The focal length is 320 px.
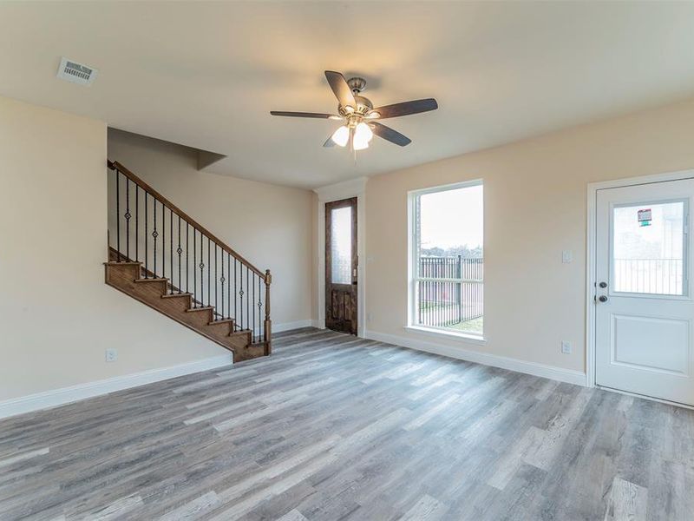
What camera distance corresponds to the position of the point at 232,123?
10.7 feet

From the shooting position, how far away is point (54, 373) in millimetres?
3037

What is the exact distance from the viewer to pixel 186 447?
232 centimetres

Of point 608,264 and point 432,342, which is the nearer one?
point 608,264

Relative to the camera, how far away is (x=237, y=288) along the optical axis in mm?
5431

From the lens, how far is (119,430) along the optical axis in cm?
257

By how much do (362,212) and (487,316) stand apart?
2541mm

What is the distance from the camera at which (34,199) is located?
2967 millimetres

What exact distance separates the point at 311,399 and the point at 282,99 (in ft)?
8.81

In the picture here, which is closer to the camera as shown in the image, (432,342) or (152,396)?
(152,396)

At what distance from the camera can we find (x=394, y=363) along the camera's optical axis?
4.08 metres

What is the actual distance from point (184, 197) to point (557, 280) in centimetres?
502

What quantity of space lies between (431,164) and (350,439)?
11.8ft

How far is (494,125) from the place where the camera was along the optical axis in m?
3.23

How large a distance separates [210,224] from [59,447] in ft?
11.1

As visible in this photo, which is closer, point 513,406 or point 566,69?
point 566,69

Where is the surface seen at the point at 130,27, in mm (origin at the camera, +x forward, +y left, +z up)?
(1955, 1276, 1377)

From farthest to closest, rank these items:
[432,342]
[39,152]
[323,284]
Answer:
[323,284], [432,342], [39,152]

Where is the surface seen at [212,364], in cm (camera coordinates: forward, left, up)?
(401, 164, -127)

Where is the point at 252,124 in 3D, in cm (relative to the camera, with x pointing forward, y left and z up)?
(327, 94, 136)

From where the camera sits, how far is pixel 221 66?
2.32 m

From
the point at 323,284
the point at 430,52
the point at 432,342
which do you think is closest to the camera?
the point at 430,52

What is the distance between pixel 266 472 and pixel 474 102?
3208 millimetres
